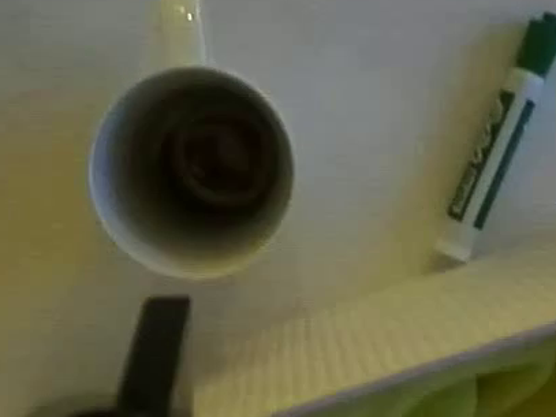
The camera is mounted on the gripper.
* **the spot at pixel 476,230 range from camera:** 48.3 cm
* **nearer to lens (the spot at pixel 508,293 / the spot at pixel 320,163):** The spot at pixel 508,293
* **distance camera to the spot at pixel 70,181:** 48.7 cm
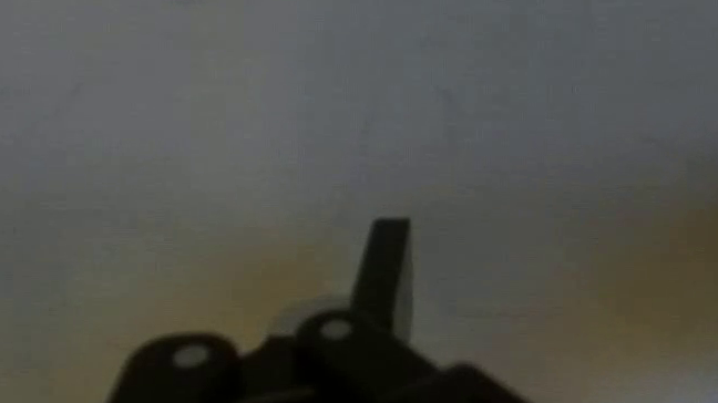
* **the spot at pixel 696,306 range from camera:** 16.7 cm
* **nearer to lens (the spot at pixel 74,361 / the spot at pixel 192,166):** The spot at pixel 192,166
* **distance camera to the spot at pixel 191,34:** 15.6 cm
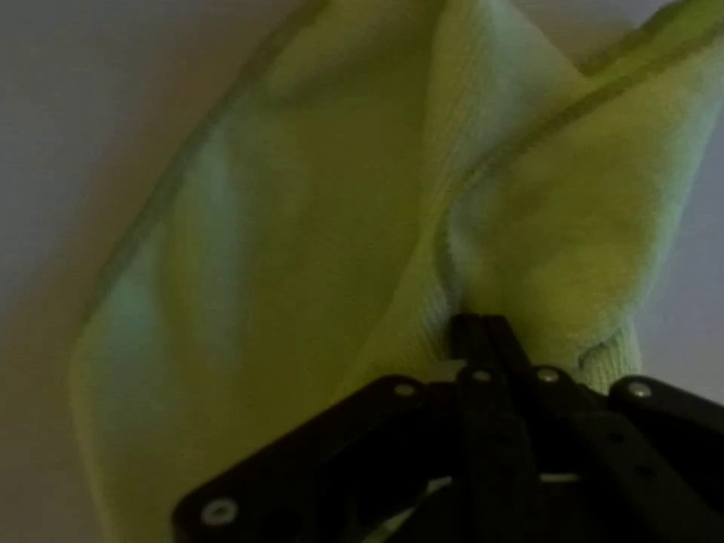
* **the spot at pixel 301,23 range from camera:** 16.6 cm
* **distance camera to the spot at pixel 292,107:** 17.4 cm
